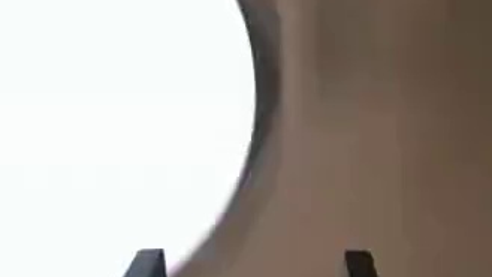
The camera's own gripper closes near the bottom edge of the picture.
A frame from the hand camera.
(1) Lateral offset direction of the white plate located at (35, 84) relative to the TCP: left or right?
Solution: left
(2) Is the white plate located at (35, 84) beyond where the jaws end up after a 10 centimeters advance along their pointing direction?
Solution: no
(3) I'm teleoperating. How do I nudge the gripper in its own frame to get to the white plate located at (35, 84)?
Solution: left: 9.4 centimeters, up: 4.0 centimeters and forward: 8.2 centimeters
